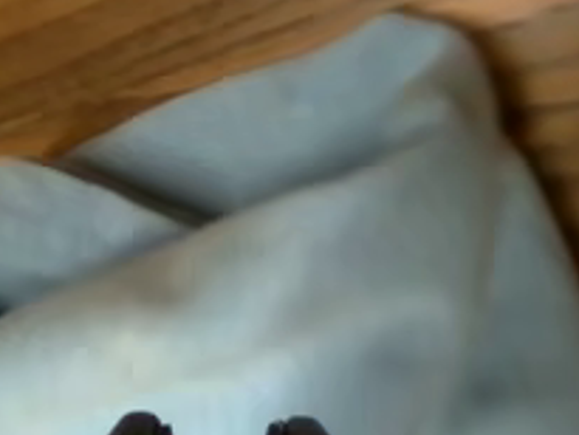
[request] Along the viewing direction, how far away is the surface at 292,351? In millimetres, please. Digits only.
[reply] 164
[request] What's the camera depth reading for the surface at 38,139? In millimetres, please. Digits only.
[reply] 196
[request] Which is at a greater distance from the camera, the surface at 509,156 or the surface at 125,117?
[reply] surface at 125,117
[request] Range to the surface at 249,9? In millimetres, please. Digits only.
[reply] 170
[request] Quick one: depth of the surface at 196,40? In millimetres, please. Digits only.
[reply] 175
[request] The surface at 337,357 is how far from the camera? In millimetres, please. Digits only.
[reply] 163
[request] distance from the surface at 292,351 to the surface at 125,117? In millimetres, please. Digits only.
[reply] 60
